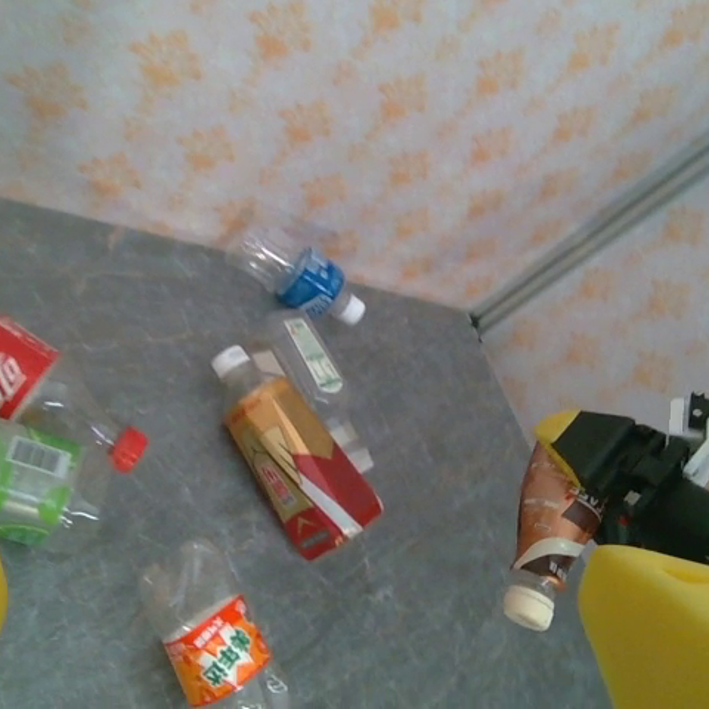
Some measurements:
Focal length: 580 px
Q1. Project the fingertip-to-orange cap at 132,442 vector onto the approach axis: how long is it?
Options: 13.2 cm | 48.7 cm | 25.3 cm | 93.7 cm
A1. 25.3 cm

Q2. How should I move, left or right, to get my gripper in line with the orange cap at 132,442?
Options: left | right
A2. left

